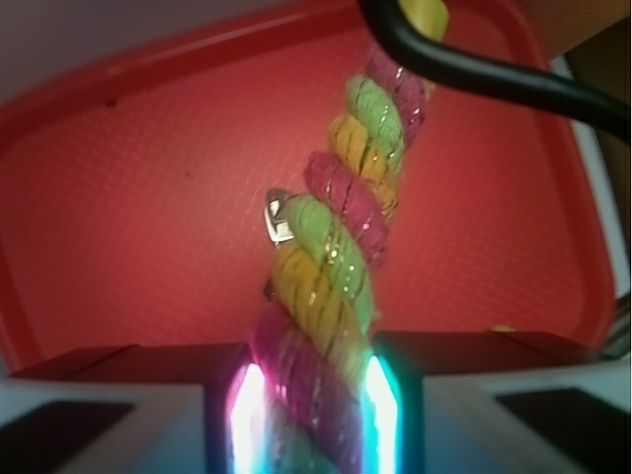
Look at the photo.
(1) Tell me the distance from the viewpoint to the surface at 237,99.
(A) 149 millimetres
(B) 208 millimetres
(C) 106 millimetres
(D) 76 millimetres
Solution: B
(2) Checking: how far is the surface at 170,329 from my camera right now?
(A) 545 millimetres
(B) 206 millimetres
(C) 335 millimetres
Solution: B
(3) Find the distance between the surface at 55,171 and the camera.
(A) 29 millimetres
(B) 197 millimetres
(C) 55 millimetres
(D) 104 millimetres
Solution: B
(4) From the surface at 170,329, how far is the surface at 41,60?
(A) 92 millimetres
(B) 187 millimetres
(C) 45 millimetres
(D) 380 millimetres
Solution: B
(5) depth of the surface at 166,257
(A) 755 millimetres
(B) 393 millimetres
(C) 107 millimetres
(D) 205 millimetres
Solution: D
